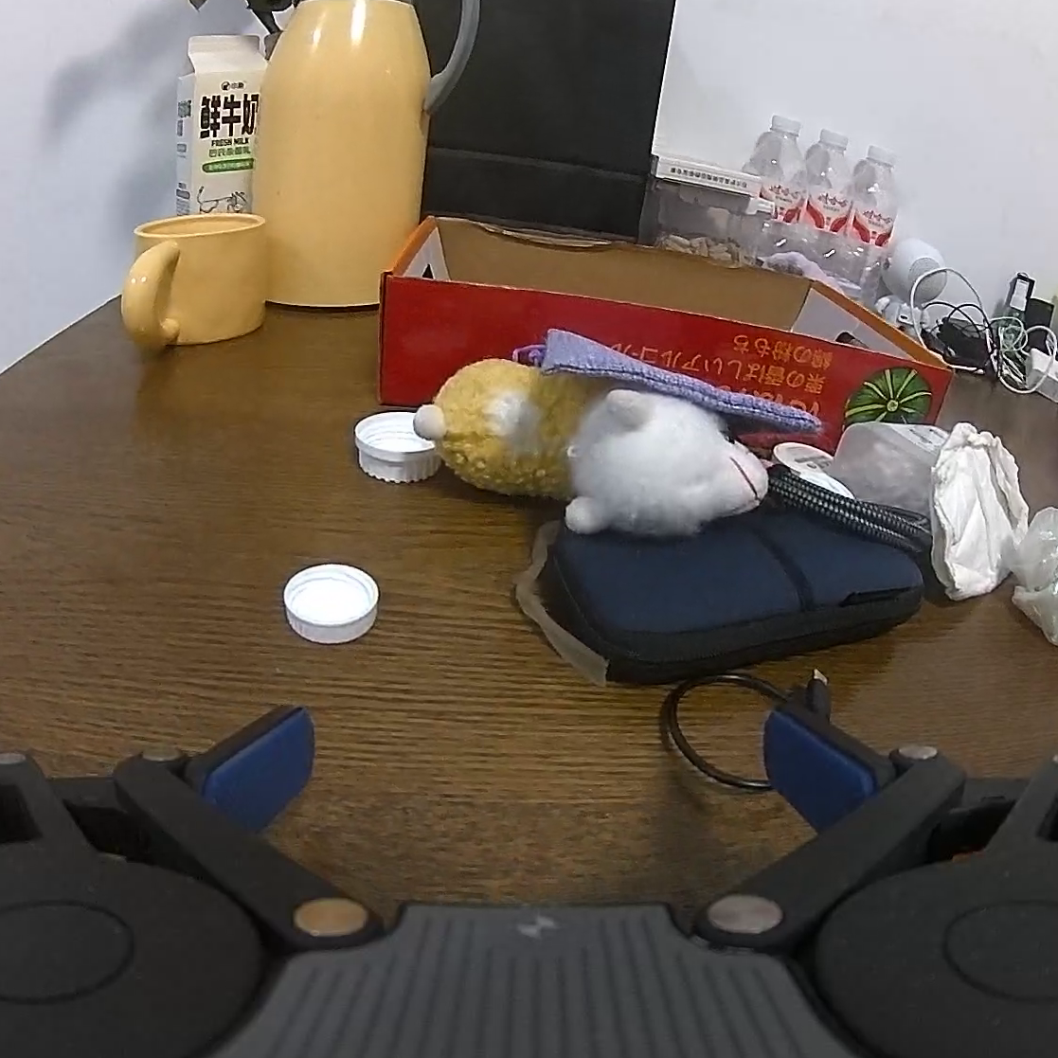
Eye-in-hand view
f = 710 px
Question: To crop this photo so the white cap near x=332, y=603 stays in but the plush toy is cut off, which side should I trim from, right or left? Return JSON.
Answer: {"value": "right"}

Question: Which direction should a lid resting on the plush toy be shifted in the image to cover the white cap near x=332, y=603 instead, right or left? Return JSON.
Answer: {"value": "left"}

